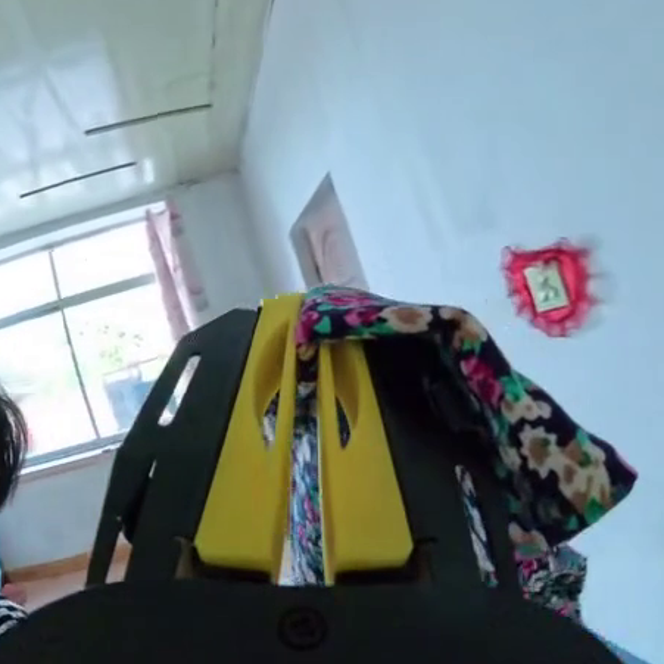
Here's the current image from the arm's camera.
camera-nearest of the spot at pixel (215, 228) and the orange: No orange in view
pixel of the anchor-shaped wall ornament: No anchor-shaped wall ornament in view
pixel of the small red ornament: (549, 284)
